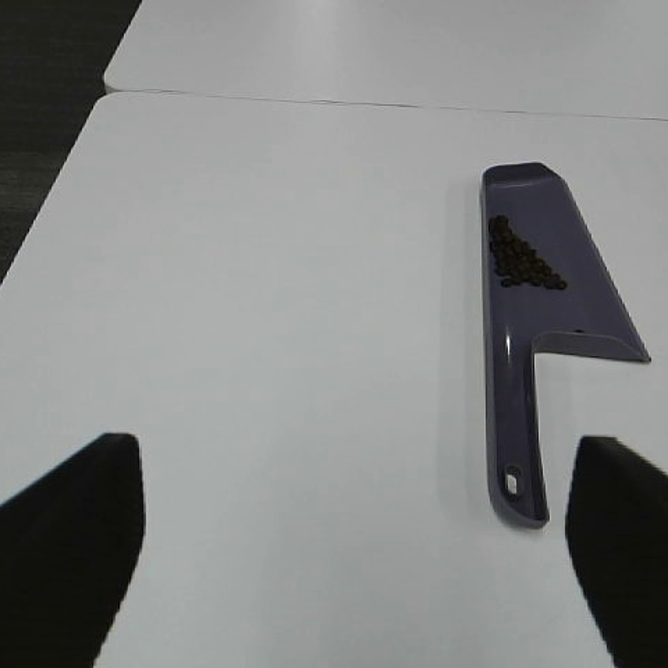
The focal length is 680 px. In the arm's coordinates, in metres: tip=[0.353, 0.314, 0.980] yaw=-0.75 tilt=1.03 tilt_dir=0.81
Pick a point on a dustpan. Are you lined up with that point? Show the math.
Dustpan: pixel (519, 402)
Going straight down, the gripper lands: below the image
Gap right in the image ≈ 0.111 m
Gap up in the image ≈ 0.168 m
Image right, in the arm's axes = (cos(yaw), sin(yaw)) = (cos(-0.75), sin(-0.75)) = (0.732, -0.682)
Image up, in the arm's axes = (-sin(yaw), cos(yaw)) = (0.682, 0.732)
Move = gap right × image right + gap up × image up = 0.111 × (0.732, -0.682) + 0.168 × (0.682, 0.732) = (0.196, 0.047) m
New position = tip + move = (0.353, 0.314) + (0.196, 0.047) = (0.549, 0.361) m
Distance to move = √(0.196² + 0.047²) = 0.202 m
Lined up (within 0.02 m)? 0.202 ≥ 0.02, so no
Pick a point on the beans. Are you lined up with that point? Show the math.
Beans: pixel (519, 258)
Going straight down, the gripper lands: below the image
Gap right in the image ≈ 0.132 m
Gap up in the image ≈ 0.297 m
Image right, in the arm's axes = (cos(yaw), sin(yaw)) = (cos(-0.75), sin(-0.75)) = (0.732, -0.682)
Image up, in the arm's axes = (-sin(yaw), cos(yaw)) = (0.682, 0.732)
Move = gap right × image right + gap up × image up = 0.132 × (0.732, -0.682) + 0.297 × (0.682, 0.732) = (0.299, 0.127) m
New position = tip + move = (0.353, 0.314) + (0.299, 0.127) = (0.652, 0.441) m
Distance to move = √(0.299² + 0.127²) = 0.325 m
Lined up (within 0.02 m)? 0.325 ≥ 0.02, so no
